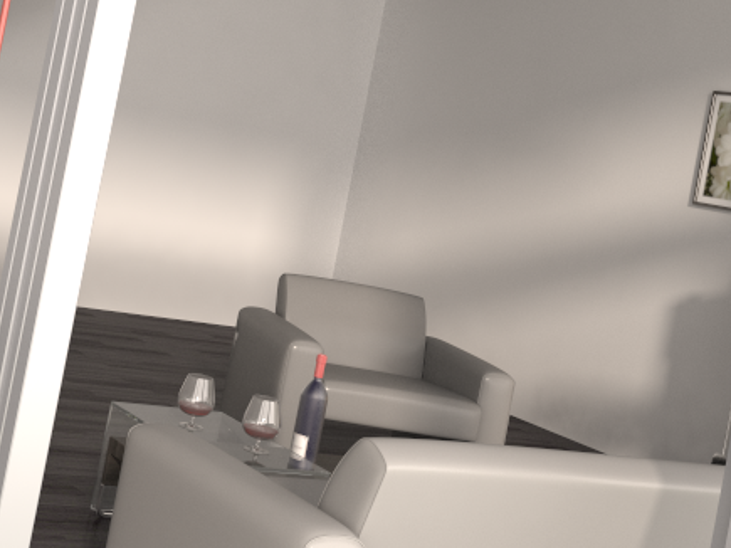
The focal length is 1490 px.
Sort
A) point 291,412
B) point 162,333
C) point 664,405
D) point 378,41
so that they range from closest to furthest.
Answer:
1. point 291,412
2. point 664,405
3. point 162,333
4. point 378,41

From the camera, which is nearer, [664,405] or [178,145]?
[664,405]

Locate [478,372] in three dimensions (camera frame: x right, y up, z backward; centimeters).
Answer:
(43, -38, -600)

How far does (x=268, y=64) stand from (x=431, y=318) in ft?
6.50

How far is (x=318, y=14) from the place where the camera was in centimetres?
991

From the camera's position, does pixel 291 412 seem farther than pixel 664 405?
No

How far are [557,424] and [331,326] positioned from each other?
7.80 ft

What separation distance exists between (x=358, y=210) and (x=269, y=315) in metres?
4.01

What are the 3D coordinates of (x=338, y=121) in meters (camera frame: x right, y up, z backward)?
(-0.18, 1.03, -10.15)

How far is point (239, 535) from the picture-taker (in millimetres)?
3063

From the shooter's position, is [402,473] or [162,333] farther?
[162,333]

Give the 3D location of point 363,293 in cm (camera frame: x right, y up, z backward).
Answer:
(-1, -8, -648)

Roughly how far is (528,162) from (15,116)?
3.08 metres

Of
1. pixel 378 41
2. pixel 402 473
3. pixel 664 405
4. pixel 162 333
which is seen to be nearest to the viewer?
pixel 402 473

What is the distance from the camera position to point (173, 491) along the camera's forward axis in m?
3.31

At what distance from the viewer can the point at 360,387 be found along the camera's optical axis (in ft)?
18.8

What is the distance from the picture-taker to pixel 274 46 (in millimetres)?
9774

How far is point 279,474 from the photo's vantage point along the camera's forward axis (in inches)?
169

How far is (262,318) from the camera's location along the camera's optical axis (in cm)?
614

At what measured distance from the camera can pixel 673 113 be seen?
788 cm

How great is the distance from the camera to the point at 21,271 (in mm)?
2056

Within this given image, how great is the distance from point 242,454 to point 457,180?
16.9ft

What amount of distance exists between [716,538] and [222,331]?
667 centimetres
